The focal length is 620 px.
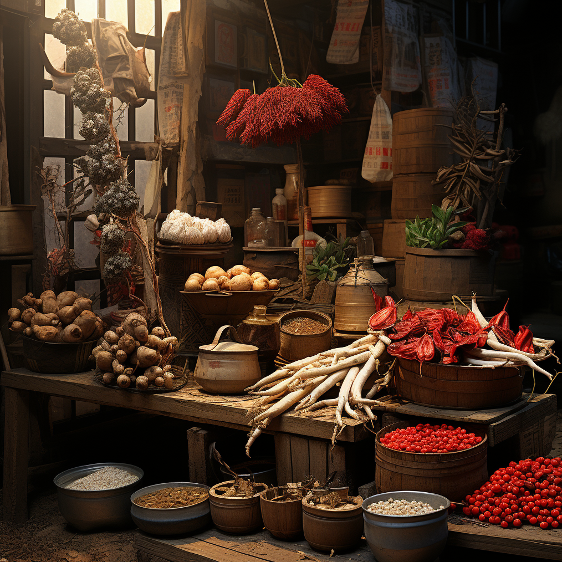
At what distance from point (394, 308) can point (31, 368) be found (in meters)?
2.11

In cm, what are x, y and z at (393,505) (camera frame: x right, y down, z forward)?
(40, 81, 222)

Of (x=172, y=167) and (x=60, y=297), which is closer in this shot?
(x=60, y=297)

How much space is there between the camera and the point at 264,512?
2.48 meters

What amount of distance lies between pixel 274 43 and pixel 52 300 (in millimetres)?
3770

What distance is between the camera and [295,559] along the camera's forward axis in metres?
2.29

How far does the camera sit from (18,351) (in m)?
4.03

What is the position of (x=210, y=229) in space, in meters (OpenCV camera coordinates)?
(-0.40, -0.30, 3.53)

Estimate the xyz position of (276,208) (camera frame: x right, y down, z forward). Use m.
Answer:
(-0.05, -0.70, 5.92)

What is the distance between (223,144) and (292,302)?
1679 mm

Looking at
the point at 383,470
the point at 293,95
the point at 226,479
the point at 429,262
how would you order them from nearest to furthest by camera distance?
the point at 383,470, the point at 226,479, the point at 293,95, the point at 429,262

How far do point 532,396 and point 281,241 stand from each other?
10.6 ft

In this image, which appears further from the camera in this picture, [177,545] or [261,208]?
[261,208]

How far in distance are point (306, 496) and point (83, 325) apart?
64.2 inches

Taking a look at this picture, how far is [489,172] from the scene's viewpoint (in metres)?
4.77

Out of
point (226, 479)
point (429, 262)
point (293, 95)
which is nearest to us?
point (226, 479)

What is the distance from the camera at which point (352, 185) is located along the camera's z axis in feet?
21.6

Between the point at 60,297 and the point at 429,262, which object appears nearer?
the point at 60,297

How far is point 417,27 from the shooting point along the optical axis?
6256mm

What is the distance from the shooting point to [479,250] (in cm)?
431

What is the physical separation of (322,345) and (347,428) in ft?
2.75

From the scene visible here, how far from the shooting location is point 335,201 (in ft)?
19.5

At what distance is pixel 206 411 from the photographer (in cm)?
285
